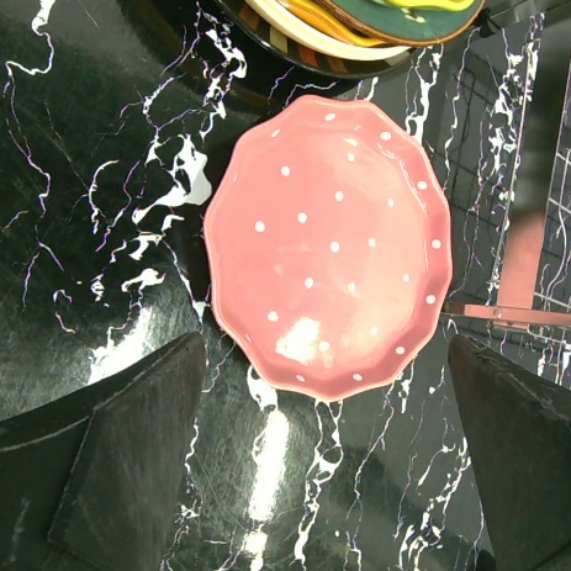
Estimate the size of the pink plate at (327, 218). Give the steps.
Real size ≈ 19.1 cm
Edge pixels: (320, 98), (335, 398)
Apparent size = √((335 - 320)² + (398 - 98)²) = 300 px
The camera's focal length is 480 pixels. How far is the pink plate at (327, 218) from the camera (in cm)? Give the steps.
Distance from the camera = focal length · real size / apparent size = 480 · 19.1 / 300 = 30.6 cm
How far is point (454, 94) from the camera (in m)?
0.404
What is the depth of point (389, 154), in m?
0.345
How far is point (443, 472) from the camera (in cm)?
41.5
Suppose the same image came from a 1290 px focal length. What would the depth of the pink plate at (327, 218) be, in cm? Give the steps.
Distance from the camera = focal length · real size / apparent size = 1290 · 19.1 / 300 = 82.1 cm
